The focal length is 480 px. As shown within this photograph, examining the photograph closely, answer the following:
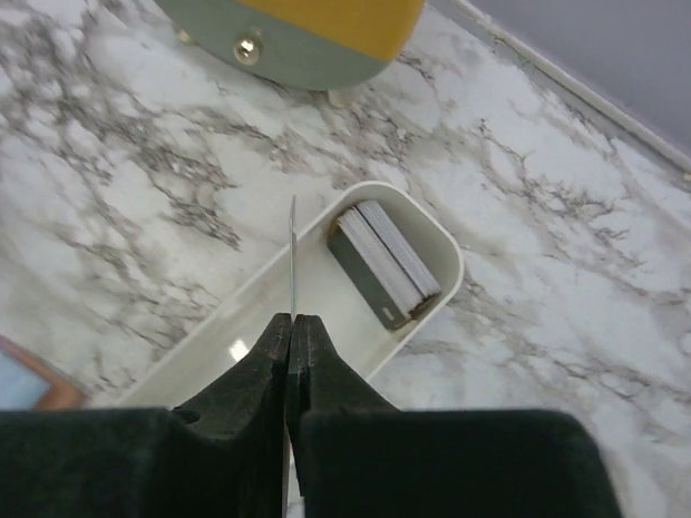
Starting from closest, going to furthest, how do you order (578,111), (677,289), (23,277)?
(23,277) → (677,289) → (578,111)

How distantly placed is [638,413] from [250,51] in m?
0.434

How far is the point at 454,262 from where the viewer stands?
1.122 feet

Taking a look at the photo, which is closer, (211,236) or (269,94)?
(211,236)

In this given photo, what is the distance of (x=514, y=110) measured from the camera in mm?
480

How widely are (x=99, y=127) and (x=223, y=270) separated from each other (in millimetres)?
167

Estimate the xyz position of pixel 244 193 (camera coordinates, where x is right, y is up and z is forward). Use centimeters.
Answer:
(-8.7, 5.6, 40.9)

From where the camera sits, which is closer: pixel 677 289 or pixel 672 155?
pixel 677 289

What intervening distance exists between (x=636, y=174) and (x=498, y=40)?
19.0 centimetres

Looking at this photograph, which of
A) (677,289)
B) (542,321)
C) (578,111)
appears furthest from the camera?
(578,111)

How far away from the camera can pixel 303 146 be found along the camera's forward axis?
43.1 centimetres

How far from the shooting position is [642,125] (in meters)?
0.501

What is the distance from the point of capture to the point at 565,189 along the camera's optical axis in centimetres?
46.4

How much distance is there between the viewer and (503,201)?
44.9 centimetres

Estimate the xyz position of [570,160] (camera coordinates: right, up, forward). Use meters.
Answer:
(0.214, 0.094, 0.474)

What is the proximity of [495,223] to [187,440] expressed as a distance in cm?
43.1

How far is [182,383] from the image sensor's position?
14.07 inches

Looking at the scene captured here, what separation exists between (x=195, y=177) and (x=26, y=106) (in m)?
0.160

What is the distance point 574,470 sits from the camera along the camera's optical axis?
0.105ft

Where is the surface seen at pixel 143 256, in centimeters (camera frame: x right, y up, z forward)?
(-16.3, 0.2, 38.0)

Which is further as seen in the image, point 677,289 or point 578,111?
point 578,111

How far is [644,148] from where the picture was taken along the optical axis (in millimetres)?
493

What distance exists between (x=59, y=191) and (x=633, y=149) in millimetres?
533
